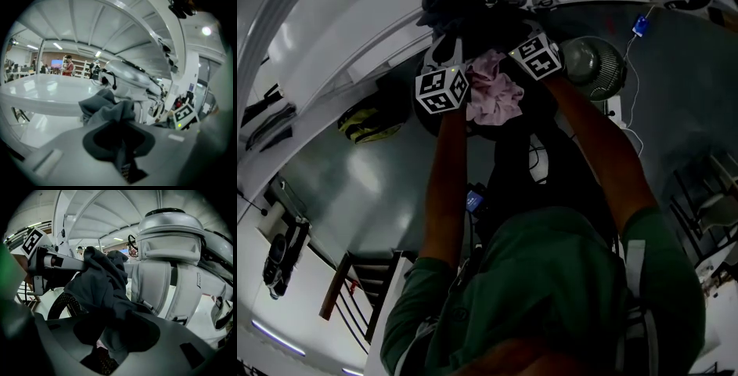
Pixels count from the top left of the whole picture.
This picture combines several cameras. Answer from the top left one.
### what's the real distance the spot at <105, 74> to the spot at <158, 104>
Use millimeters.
551 millimeters

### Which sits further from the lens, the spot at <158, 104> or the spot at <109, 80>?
the spot at <158, 104>

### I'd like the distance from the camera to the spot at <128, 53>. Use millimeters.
539 millimeters

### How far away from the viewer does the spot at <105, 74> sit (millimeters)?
325 millimeters

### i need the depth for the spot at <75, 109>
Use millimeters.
139 millimeters

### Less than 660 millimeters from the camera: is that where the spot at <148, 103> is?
yes

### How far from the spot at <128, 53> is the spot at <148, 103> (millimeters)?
563 millimeters

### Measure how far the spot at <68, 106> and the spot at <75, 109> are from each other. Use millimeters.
21 millimeters

